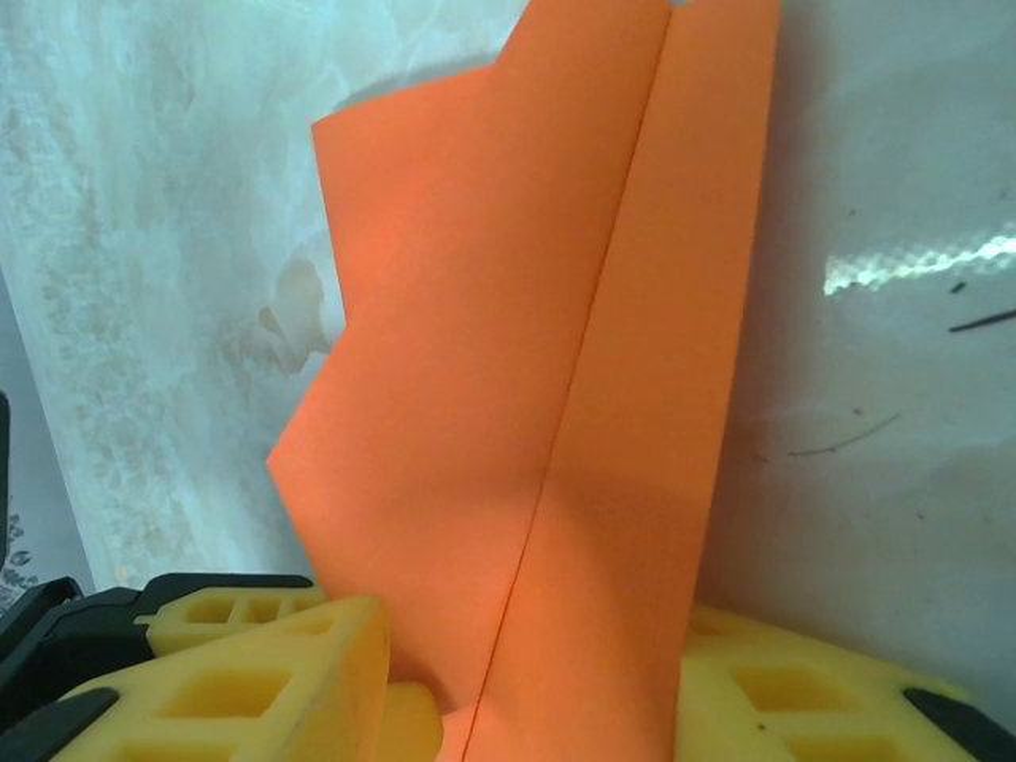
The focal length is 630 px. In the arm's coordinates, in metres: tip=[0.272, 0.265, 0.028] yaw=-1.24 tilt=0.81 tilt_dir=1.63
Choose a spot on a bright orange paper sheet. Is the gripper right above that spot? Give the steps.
Bright orange paper sheet: pixel (478, 337)
Spot straight below the gripper: (515, 621)
Offset right in the picture: about -0.007 m
Offset up in the picture: about 0.042 m
Picture right, in the arm's axes = (cos(yaw), sin(yaw)) = (cos(-1.24), sin(-1.24)) = (0.325, -0.946)
Picture up, in the arm's axes = (-sin(yaw), cos(yaw)) = (0.946, 0.325)
Move = offset right * picture right + offset up * picture up = -0.007 * (0.325, -0.946) + 0.042 * (0.946, 0.325) = (0.037, 0.020) m
Target = tip + move = (0.272, 0.265) + (0.037, 0.020) = (0.309, 0.285) m
Length of the move = sqrt(0.037^2 + 0.020^2) = 0.042 m
Lined up (within 0.02 m)? 0.042 >= 0.02, so no
